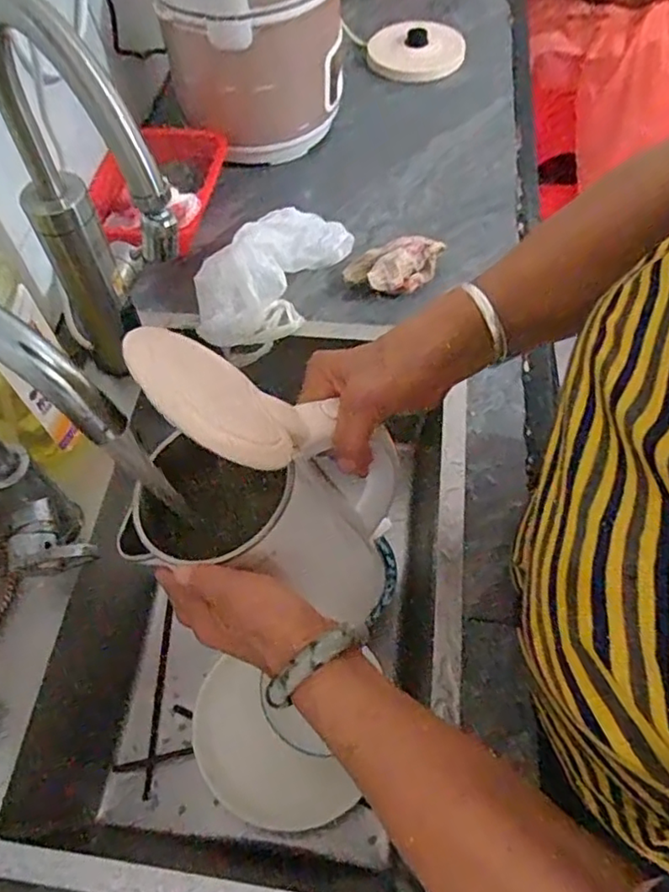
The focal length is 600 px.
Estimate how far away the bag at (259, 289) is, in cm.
68.9
